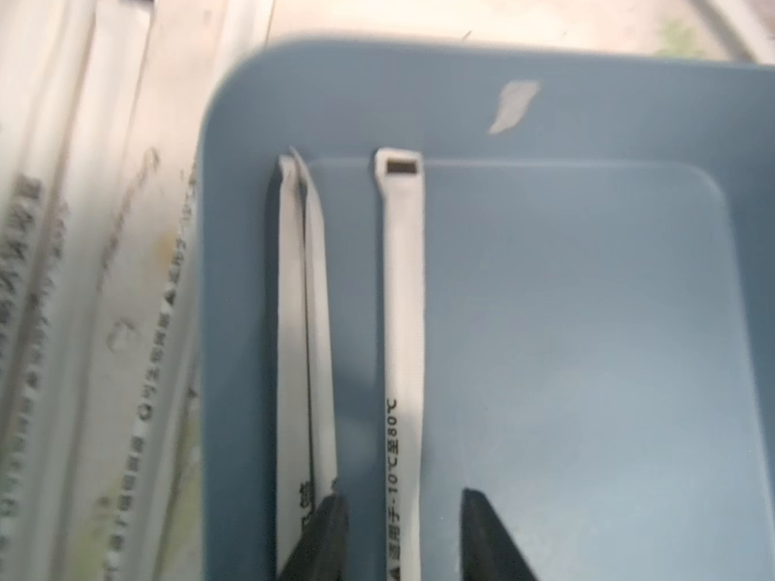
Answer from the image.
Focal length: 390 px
| fingertip centering move for the box located at [576, 347] | right: 5.7 cm, then up: 1.2 cm |
| the box located at [576, 347] depth estimate | 12.7 cm |
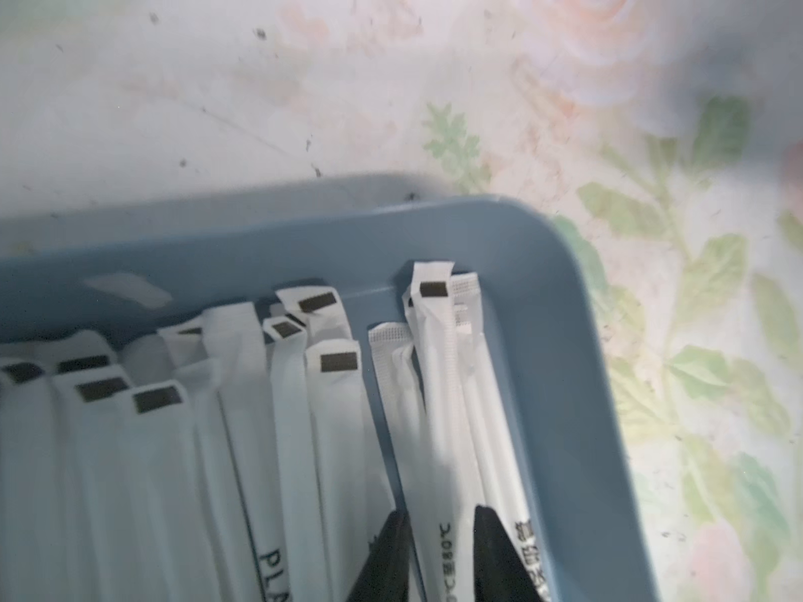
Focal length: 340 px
| fingertip centering move for the straws located at [439, 417] | left: 0.0 cm, then up: 1.7 cm |
| the straws located at [439, 417] depth estimate | 10.3 cm |
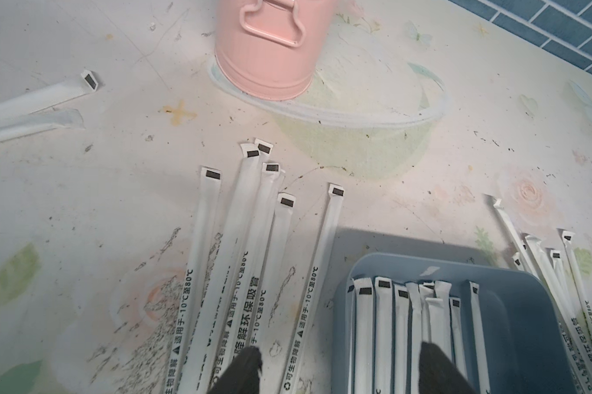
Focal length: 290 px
| the wrapped straw located at [247, 266] depth estimate | 20.3 cm |
